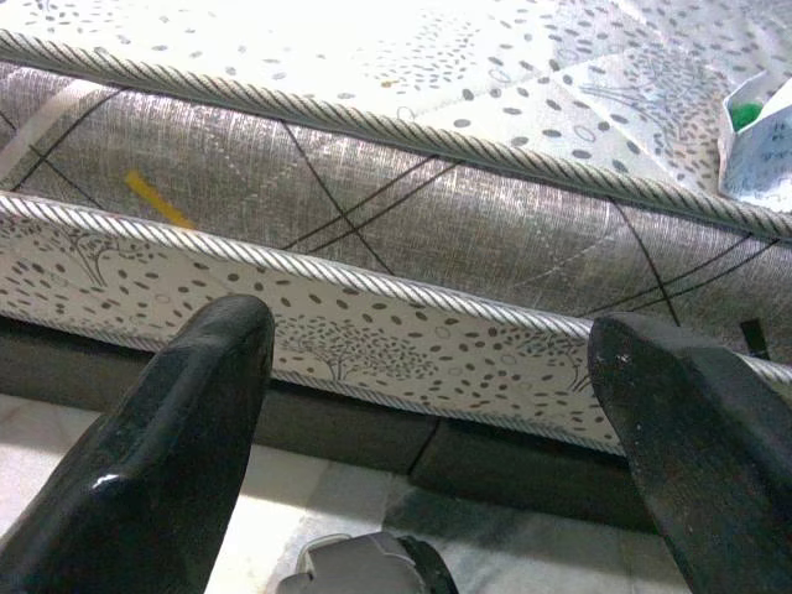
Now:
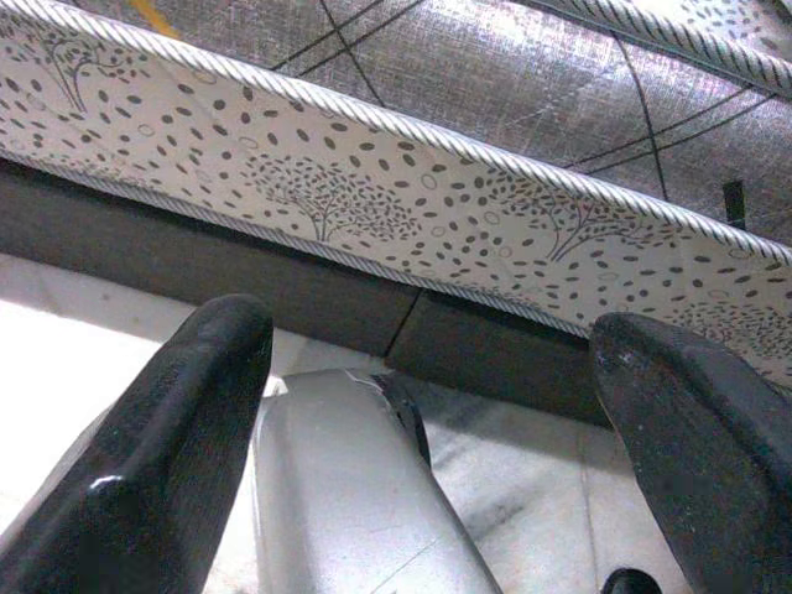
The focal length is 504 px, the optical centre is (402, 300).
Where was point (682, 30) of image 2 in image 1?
[675, 194]
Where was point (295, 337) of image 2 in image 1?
[315, 460]
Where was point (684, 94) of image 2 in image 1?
[688, 247]
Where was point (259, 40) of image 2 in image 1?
[269, 226]
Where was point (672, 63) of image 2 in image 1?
[671, 221]
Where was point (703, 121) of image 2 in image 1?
[711, 270]
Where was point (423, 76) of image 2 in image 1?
[430, 249]
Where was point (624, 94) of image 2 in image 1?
[628, 252]
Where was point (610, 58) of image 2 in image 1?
[610, 222]
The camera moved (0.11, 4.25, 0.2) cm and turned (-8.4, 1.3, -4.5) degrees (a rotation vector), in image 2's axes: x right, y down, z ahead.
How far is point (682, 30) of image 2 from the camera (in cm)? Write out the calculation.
In image 1: (675, 194)
Lens distortion: small
Corrected for the turn = (675, 194) rotated by (8.4, -1.3, 4.5) degrees = (681, 138)
Parallax in y = 138 - 30 = 108 px
Pixels from centre = 138 - 300 = -162 px
Depth = (focal length · move down - pixels from centre · move ahead) / parallax = (504 · 4.25 - (-162) · 0.2) / 108 = (2142 - (-32.4)) / 108 = 2174.4 / 108 = 20.1 cm
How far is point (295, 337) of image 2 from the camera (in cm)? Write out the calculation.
In image 1: (315, 460)
Lens distortion: small
Corrected for the turn = (315, 460) rotated by (8.4, -1.3, 4.5) degrees = (297, 375)
Parallax in y = 375 - 337 = 38 px
Pixels from centre = 375 - 300 = 75 px
Depth = (focal length · move down - pixels from centre · move ahead) / parallax = (504 · 4.25 - 75 · 0.2) / 38 = (2142 - 15) / 38 = 2127 / 38 = 56.0 cm
